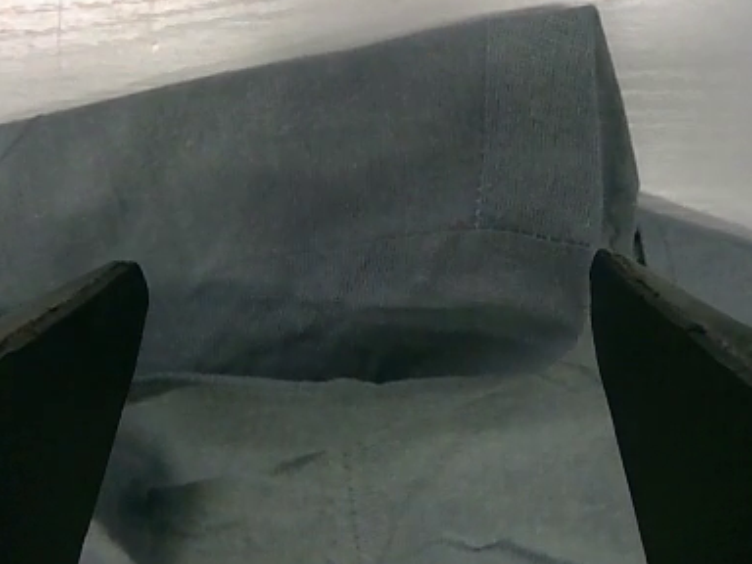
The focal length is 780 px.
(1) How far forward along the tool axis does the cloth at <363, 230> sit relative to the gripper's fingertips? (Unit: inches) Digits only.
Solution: 1.3
